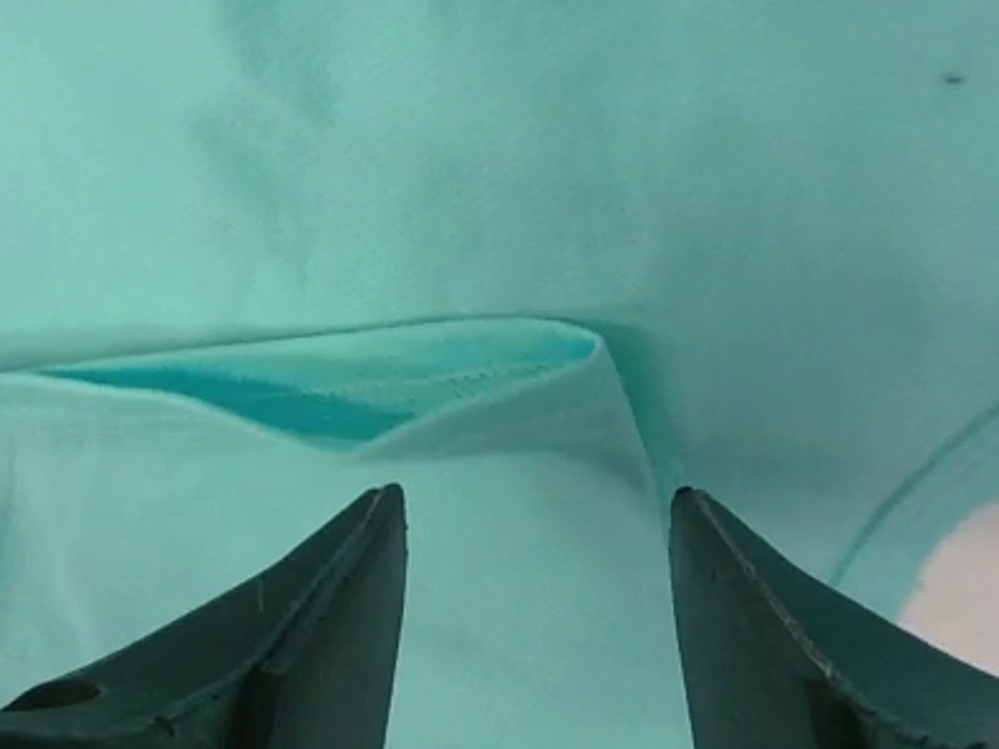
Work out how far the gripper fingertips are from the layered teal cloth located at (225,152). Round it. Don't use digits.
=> Eight centimetres
